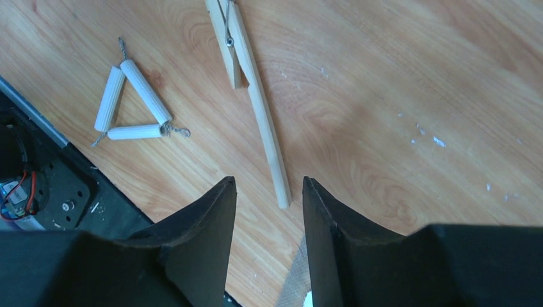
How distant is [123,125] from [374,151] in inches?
7.88

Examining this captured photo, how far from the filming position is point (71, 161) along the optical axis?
262 millimetres

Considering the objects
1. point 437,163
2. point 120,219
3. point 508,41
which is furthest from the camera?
point 120,219

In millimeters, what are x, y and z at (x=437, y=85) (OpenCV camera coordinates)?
(94, -37, 152)

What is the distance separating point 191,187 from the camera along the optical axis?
228 mm

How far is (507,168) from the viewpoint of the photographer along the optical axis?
15.2 centimetres

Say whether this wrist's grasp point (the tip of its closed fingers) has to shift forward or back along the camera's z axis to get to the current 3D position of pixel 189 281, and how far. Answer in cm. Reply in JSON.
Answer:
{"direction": "back", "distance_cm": 8.1}

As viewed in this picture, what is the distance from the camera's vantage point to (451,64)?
5.79 inches

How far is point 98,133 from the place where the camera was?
9.70 inches

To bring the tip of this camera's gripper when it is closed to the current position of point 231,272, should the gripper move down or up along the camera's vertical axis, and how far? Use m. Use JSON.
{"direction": "down", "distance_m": 0.087}

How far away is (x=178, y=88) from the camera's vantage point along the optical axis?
8.12 inches

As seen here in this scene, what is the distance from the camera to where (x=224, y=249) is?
11.6 cm

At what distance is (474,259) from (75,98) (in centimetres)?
29.6

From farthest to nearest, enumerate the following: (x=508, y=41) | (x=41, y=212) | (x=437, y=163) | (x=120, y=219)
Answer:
(x=41, y=212) → (x=120, y=219) → (x=437, y=163) → (x=508, y=41)

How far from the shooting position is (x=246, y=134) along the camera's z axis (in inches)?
7.81

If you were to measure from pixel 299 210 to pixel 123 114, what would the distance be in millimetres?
165

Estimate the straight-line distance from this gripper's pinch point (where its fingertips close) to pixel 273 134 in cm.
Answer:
4.7

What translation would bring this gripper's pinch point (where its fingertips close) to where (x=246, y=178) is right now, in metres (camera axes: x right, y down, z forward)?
(-0.011, 0.002, 0.060)

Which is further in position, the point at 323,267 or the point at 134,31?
the point at 134,31

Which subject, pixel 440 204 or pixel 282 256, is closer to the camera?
pixel 440 204

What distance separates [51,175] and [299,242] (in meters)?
0.25

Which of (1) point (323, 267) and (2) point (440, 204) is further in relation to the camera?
(2) point (440, 204)

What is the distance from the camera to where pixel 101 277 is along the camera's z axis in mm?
39

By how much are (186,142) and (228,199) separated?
0.11 m

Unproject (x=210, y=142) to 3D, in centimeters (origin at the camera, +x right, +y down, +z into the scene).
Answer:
(-4.5, -0.7, 21.0)

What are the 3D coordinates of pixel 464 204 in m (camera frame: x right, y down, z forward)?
(0.118, 0.032, 0.164)

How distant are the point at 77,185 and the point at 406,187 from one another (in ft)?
0.93
